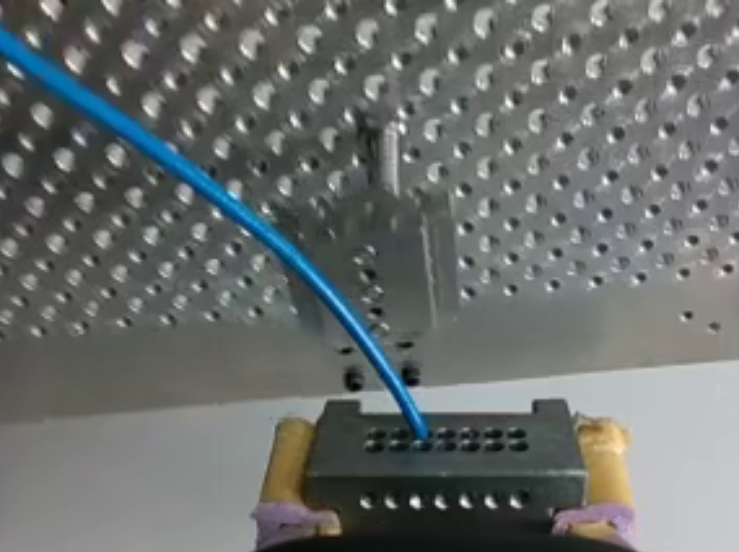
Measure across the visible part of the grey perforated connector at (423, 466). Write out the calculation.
Actual size ≈ 4.1 cm
Opposite edges: (302, 466), (584, 466)
Size in the image = 584 − 302 = 282 px
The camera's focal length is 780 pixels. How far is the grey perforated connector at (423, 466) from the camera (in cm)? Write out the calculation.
Depth = focal length × actual size ÷ size in the image = 780 × 4.1 ÷ 282 = 11.3 cm
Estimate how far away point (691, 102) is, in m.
0.298
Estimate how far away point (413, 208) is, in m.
0.323
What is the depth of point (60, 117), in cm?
28.5
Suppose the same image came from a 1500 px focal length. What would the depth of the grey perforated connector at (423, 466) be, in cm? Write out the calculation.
Depth = focal length × actual size ÷ size in the image = 1500 × 4.1 ÷ 282 = 21.8 cm
